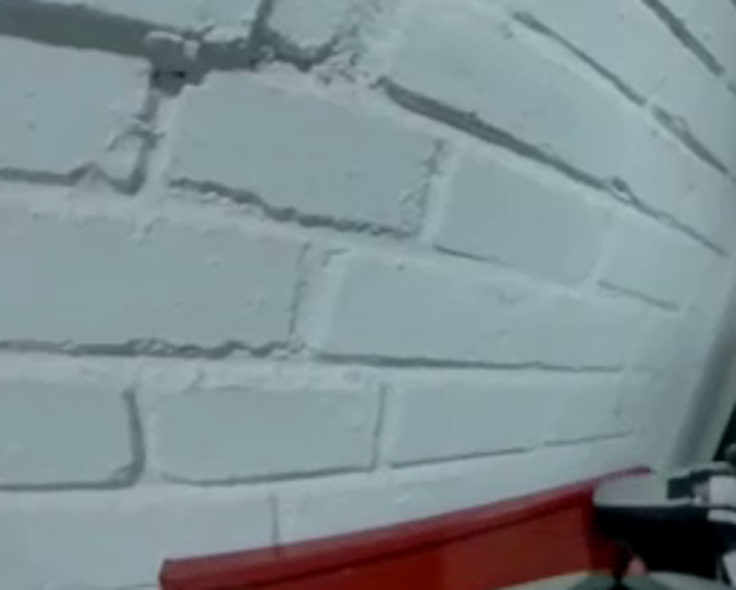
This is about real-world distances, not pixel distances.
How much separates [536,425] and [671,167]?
21.6cm

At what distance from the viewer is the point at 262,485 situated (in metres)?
0.227

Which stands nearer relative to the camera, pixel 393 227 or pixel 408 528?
pixel 393 227

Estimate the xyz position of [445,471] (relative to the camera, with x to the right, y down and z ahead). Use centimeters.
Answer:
(4.2, 11.0, 26.1)

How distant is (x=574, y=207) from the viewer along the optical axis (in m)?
0.244

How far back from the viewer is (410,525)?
0.259 metres

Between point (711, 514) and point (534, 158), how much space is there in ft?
0.774

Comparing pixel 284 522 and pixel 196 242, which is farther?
pixel 284 522

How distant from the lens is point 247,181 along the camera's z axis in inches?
7.64

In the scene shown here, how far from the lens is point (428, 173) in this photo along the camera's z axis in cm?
21.7

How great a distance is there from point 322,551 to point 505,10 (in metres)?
0.307

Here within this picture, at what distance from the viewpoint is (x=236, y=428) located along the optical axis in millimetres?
217

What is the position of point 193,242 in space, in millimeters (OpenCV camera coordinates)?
(-72, -22, 194)

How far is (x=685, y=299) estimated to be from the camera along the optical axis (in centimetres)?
29.4

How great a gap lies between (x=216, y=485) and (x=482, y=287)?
171 millimetres

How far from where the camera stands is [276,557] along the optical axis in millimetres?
231

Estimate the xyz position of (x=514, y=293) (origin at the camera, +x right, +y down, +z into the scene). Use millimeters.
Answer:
(83, -2, 246)

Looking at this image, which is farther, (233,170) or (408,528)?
(408,528)

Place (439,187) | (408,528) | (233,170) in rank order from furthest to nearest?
(408,528) > (439,187) > (233,170)

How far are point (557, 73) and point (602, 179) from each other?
72mm

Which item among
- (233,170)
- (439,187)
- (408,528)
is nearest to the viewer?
(233,170)

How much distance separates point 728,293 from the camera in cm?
30.8

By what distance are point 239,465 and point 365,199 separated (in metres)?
0.140
